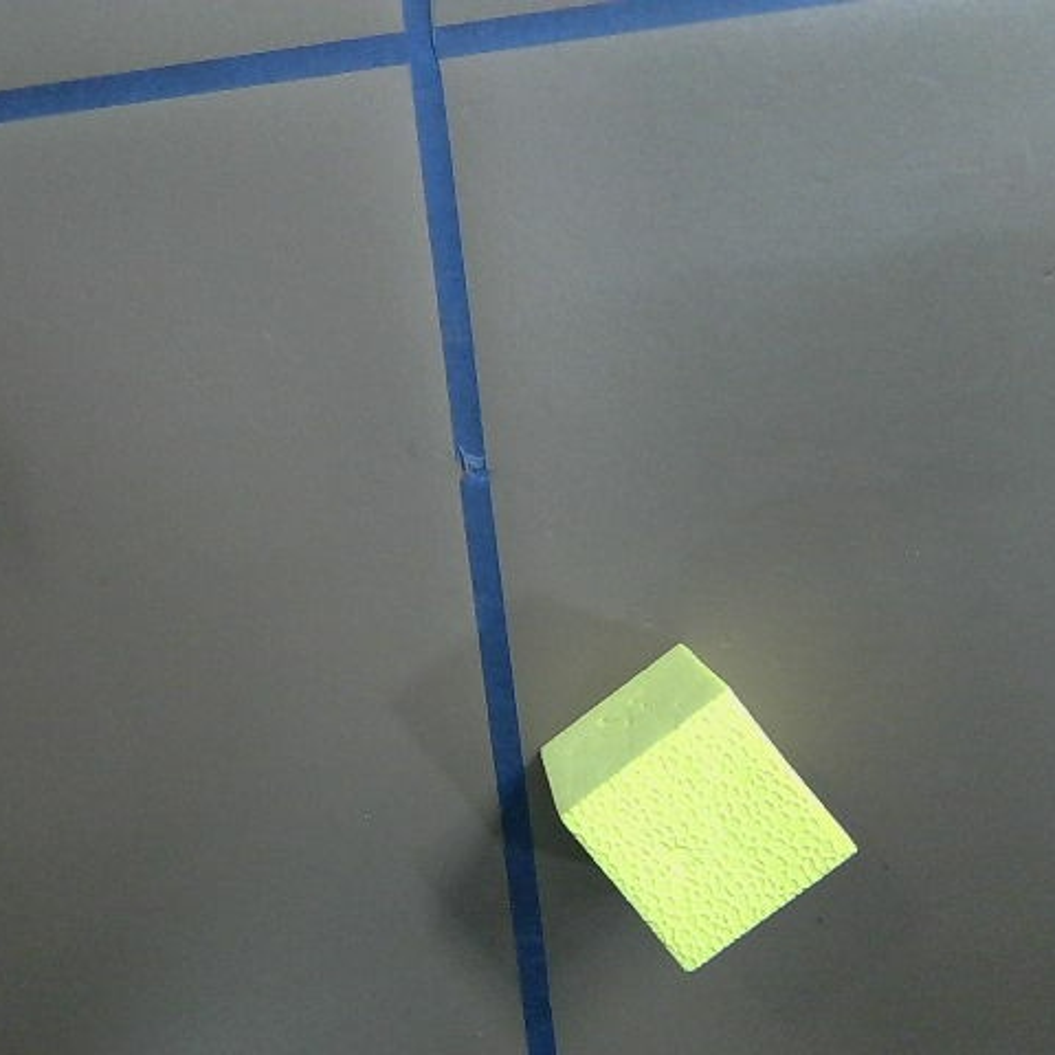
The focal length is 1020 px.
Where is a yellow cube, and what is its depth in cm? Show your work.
Pixel: (678, 792)
Opposite edges: (603, 701), (771, 910)
Size in the image = sqrt((771 - 603)^2 + (910 - 701)^2) = 268 px
Real size ≈ 8.0 cm
Depth = focal length * real size / size in the image = 1020 * 8.0 / 268 = 30.4 cm
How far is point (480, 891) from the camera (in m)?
0.349
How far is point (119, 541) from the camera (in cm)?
34.0
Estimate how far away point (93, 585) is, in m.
0.341
